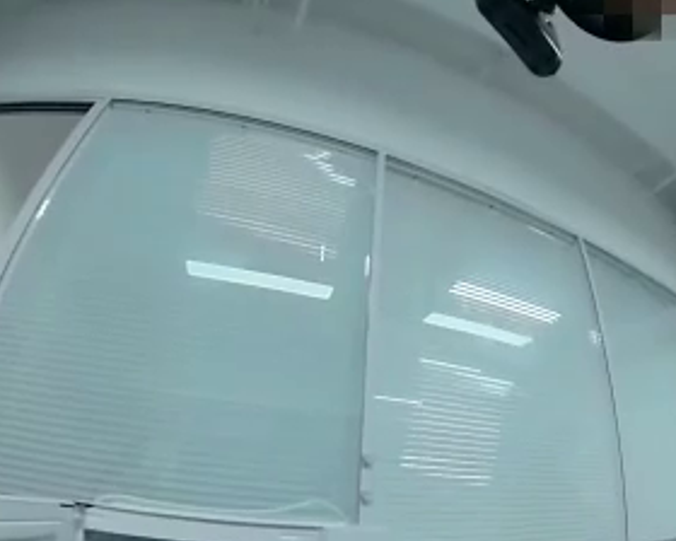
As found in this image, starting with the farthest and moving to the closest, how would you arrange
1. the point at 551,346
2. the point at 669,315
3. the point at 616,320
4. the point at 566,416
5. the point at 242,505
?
the point at 669,315, the point at 616,320, the point at 551,346, the point at 566,416, the point at 242,505

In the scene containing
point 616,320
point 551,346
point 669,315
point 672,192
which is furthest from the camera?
point 672,192

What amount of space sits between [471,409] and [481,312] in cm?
36.6

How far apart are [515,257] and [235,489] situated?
132.9 cm

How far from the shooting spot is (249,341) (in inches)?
37.72

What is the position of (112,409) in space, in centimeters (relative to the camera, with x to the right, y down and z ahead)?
(-55.4, 29.1, 77.9)

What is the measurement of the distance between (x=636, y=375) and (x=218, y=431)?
170.2 centimetres

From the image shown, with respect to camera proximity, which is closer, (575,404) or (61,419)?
(61,419)

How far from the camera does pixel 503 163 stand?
181.6cm

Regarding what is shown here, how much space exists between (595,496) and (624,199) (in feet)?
6.887

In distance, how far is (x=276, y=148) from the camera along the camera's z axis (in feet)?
4.665

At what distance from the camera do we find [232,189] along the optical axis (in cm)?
125.5

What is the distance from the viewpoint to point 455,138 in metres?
1.794

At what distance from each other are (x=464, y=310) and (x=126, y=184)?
46.33 inches

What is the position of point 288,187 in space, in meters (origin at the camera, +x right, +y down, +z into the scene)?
(-0.168, -0.286, 1.316)

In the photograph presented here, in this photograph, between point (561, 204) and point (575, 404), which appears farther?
point (561, 204)

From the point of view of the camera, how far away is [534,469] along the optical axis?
90.4 cm

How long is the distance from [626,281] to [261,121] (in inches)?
74.59

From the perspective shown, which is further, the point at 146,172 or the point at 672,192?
the point at 672,192

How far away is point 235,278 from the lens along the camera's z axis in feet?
3.477

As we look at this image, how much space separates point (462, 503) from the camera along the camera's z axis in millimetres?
800

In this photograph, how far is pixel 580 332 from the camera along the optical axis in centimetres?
130.7

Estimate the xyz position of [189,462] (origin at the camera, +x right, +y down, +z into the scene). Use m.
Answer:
(-0.363, 0.418, 0.746)
